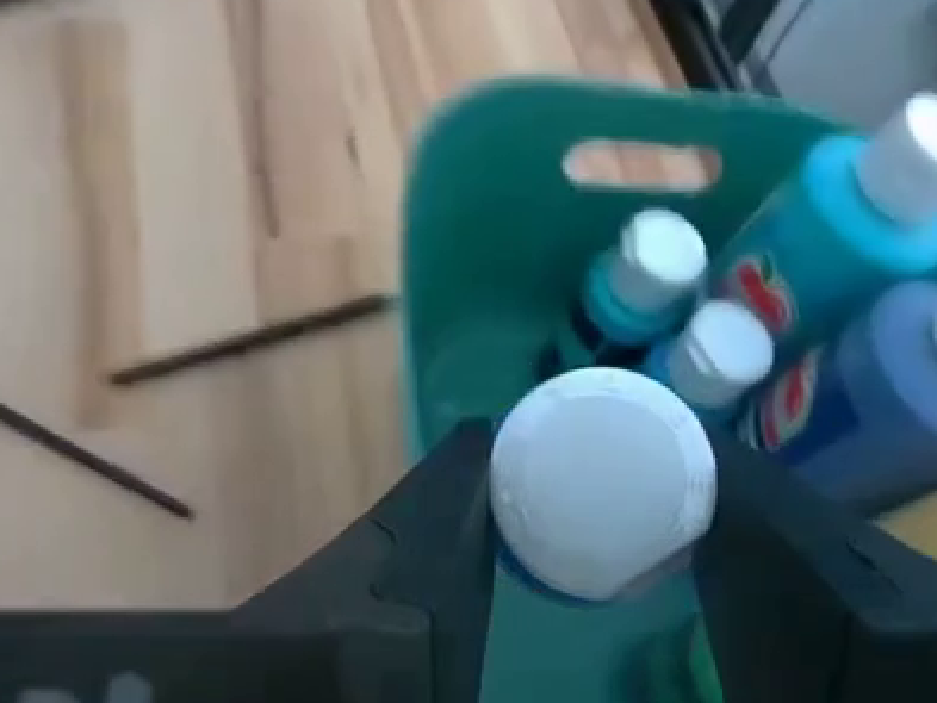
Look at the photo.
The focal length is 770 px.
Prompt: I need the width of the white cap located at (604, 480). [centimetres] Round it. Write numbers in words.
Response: Three centimetres

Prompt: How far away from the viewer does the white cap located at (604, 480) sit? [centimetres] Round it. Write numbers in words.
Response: Nine centimetres

